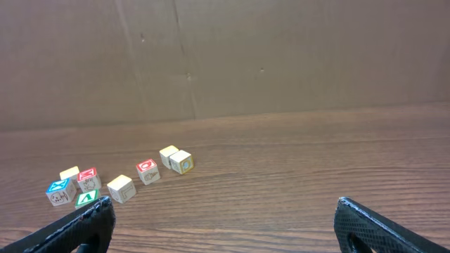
Prompt: Not the length, the width: how wide is the numeral cube seen at (181, 161) in inches?
Response: 1.5

Prompt: Where along the depth axis is the numeral cube seen at (181, 161), counting from the camera in inches?
Response: 16.2

Prompt: Compute the depth of the whitish block seen at (61, 192) in camera coordinates. Give it in inches.
Response: 14.8

